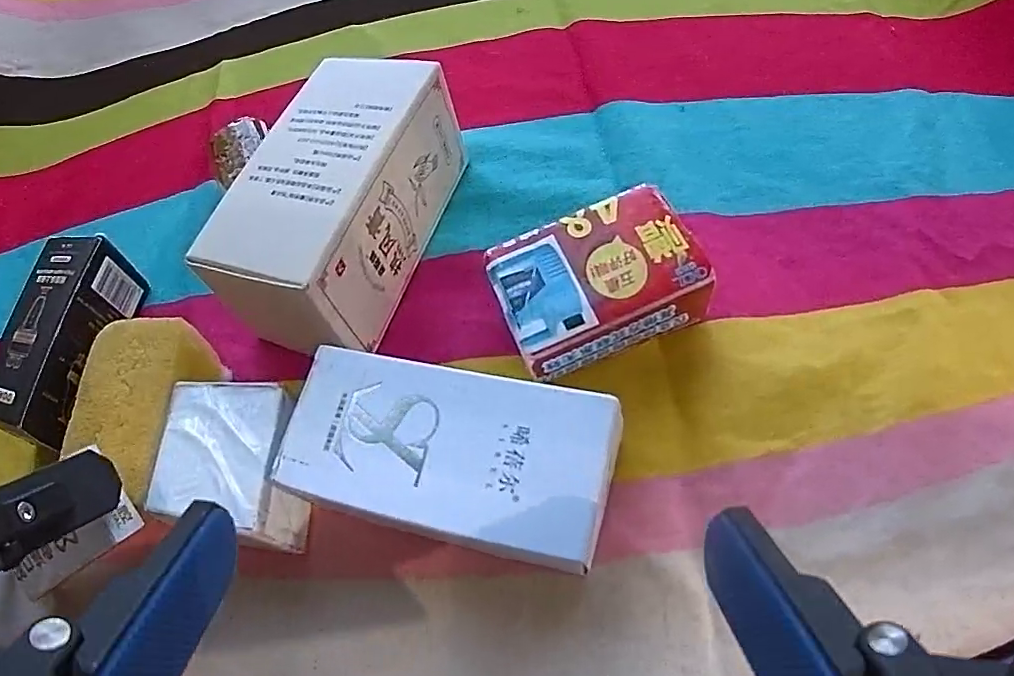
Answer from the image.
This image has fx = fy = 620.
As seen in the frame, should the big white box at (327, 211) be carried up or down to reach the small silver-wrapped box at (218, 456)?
down
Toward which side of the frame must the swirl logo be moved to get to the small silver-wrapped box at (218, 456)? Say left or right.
left
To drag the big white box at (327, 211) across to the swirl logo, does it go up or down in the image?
down
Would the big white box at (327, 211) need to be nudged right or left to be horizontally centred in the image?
right
